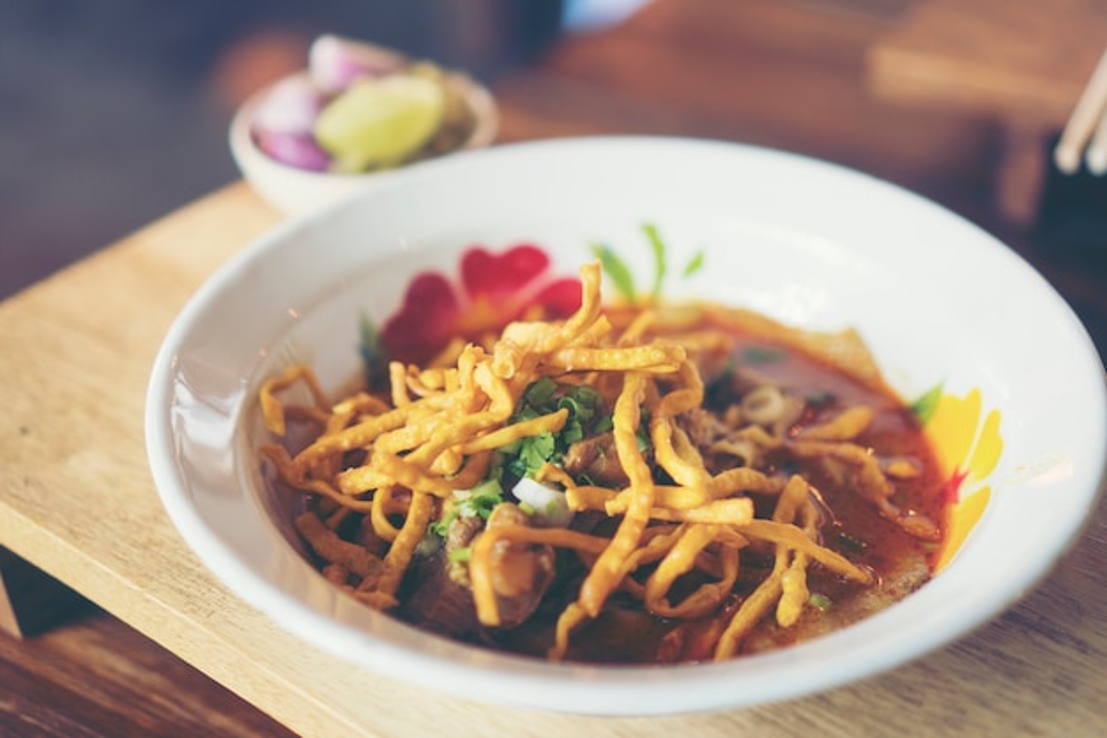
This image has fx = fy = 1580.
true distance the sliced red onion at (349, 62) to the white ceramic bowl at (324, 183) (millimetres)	57
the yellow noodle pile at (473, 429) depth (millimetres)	329
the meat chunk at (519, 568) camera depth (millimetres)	312
